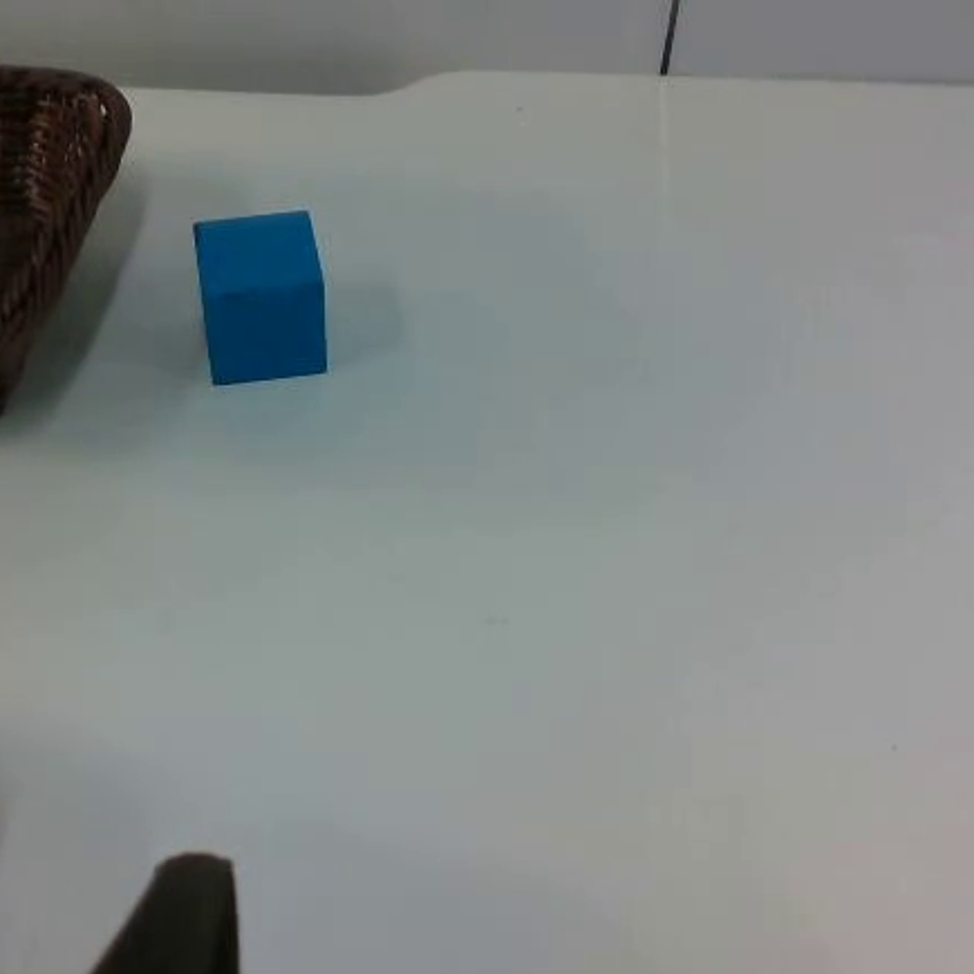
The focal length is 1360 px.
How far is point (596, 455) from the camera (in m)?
0.55
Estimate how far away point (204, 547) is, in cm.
52.2
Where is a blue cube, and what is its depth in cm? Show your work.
Pixel: (260, 274)
Edge pixels: (254, 218), (272, 376)
Size in the image = √((272 − 254)² + (376 − 218)²) = 159 px
Actual size ≈ 6.6 cm
Distance = focal length × actual size ÷ size in the image = 1360 × 6.6 ÷ 159 = 56.5 cm
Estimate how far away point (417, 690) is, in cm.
47.4
